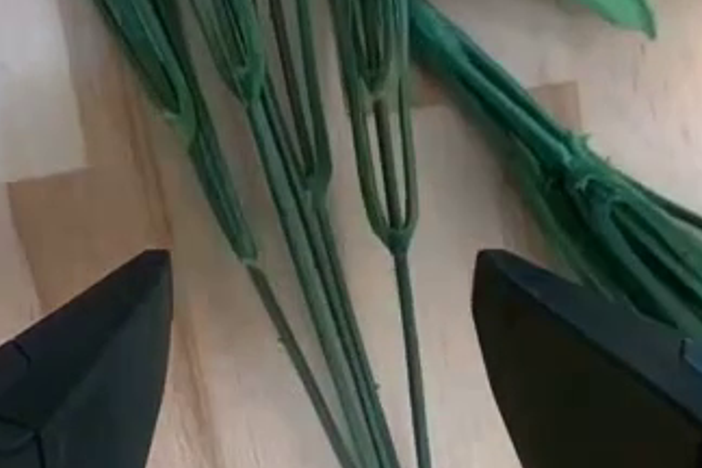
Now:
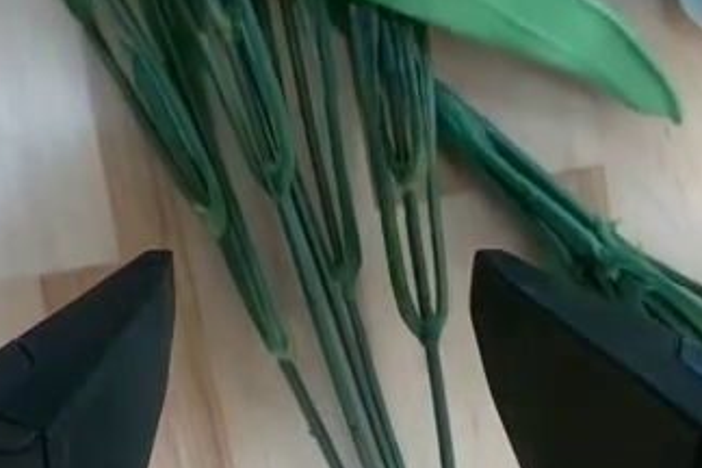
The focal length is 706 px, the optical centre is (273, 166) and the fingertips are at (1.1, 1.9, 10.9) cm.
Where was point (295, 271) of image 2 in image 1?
[264, 178]
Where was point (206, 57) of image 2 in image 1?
out of view
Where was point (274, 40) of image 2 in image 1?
out of view
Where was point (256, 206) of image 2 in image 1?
[225, 109]
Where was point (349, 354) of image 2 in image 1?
[320, 266]
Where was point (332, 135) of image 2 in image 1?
[303, 38]
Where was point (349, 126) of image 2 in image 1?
[320, 30]
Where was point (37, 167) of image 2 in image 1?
[6, 76]
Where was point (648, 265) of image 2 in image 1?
[618, 177]
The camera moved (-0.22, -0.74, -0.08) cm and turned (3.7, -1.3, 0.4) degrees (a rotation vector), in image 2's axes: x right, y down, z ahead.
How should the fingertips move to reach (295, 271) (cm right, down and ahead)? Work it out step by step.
Match in image 1: (264, 178)
Lens distortion: small
Without the rotation = (264, 178) rotated by (-3.7, 1.3, -0.4) degrees = (280, 224)
Shift in y = 224 - 271 = -47 px
Pixels from centre = 224 - 166 = 58 px
Depth = (focal length × move down - pixels from centre × move ahead) / shift = (706 × (-0.74) - 58 × (-0.08)) / (-47) = (-522.44 - (-4.64)) / (-47) = -517.8 / (-47) = 11.0 cm
Right of the camera = (x - centre x) × depth / focal length = (295 - 273) × 11.0 / 706 = 0.3 cm
Down from the camera = (y - centre y) × depth / focal length = (271 - 166) × 11.0 / 706 = 1.6 cm
From the fingertips = (right, down, depth) - fingertips = (0.3, 1.6, 11.0) - (1.1, 1.9, 10.9) = (-0.8, -0.3, 0.1) cm
Between the fingers? yes
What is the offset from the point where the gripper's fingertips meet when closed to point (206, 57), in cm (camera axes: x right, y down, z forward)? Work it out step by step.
Match in image 1: out of view, so can't triangulate
Depth ≈ 11.0 cm
Right of the camera = (x - centre x) × depth / focal length = (206 - 273) × 11.0 / 706 = -1.0 cm
Down from the camera = (y - centre y) × depth / focal length = (57 - 166) × 11.0 / 706 = -1.7 cm
From the fingertips = (right, down, depth) - fingertips = (-1.0, -1.7, 11.0) - (1.1, 1.9, 10.9) = (-2.1, -3.6, 0.1) cm
Between the fingers? no
